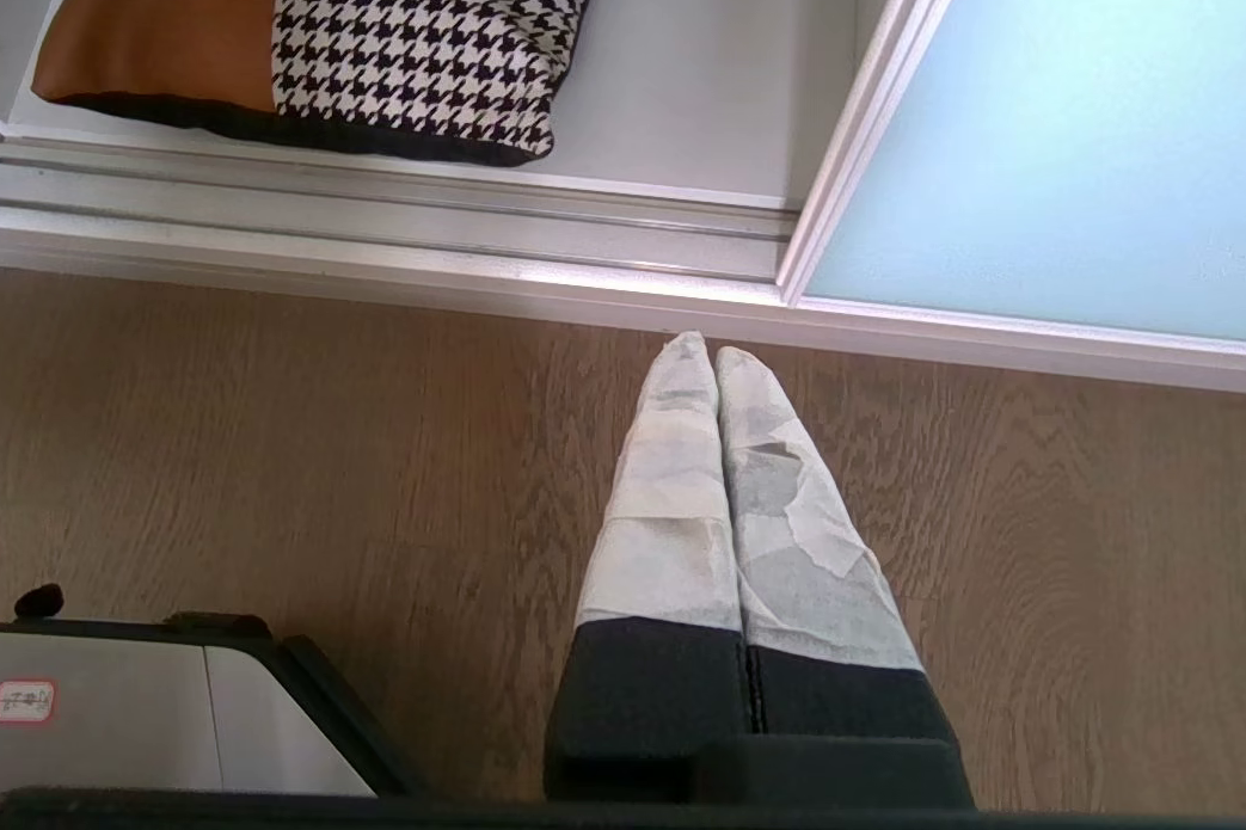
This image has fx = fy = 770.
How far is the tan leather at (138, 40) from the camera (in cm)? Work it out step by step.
Real span ≈ 18.0 cm
Opposite edges: (44, 39), (271, 43)
Span in pixels = √((271 - 44)² + (43 - 39)²) = 227 px
Distance from the camera = focal length × real span / span in pixels = 770 × 18.0 / 227 = 61.1 cm
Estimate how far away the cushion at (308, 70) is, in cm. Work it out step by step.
Real span ≈ 42.0 cm
Opposite edges: (36, 70), (566, 70)
Span in pixels = 566 - 36 = 530 px
Distance from the camera = focal length × real span / span in pixels = 770 × 42.0 / 530 = 61.0 cm
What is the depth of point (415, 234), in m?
0.692
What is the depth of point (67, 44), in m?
0.599
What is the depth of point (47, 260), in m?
0.736
